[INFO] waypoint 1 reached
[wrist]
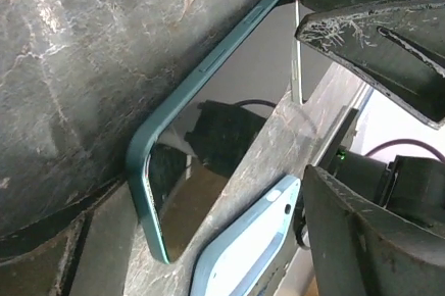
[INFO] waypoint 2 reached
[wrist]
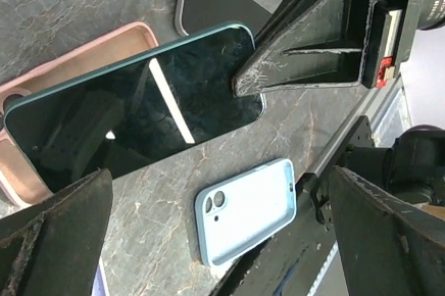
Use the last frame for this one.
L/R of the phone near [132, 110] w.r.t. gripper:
left
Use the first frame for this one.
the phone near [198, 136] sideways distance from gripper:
left: 0.9 cm
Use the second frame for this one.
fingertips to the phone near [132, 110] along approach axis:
7.2 cm
